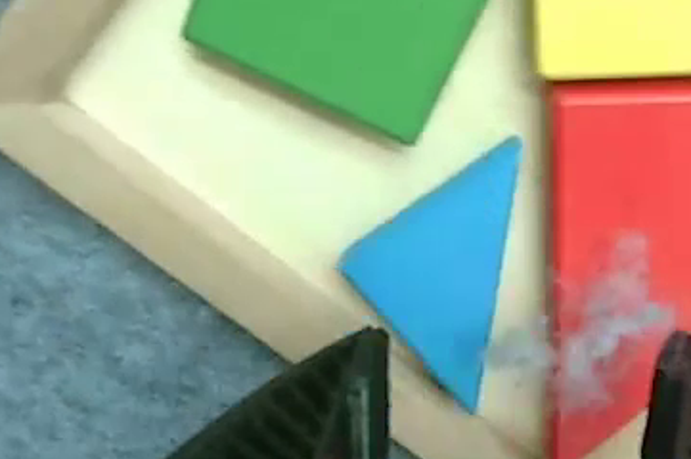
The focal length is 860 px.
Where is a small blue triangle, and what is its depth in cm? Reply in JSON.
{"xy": [425, 268], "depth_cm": 13.2}
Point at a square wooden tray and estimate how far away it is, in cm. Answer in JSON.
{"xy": [242, 192], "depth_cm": 13.7}
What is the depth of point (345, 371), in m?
0.11
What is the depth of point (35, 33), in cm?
12.0
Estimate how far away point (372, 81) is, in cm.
12.0
